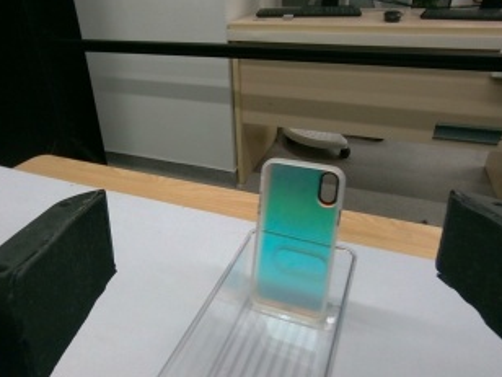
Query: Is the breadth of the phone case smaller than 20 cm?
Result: yes
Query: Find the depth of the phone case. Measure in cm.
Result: 31.6
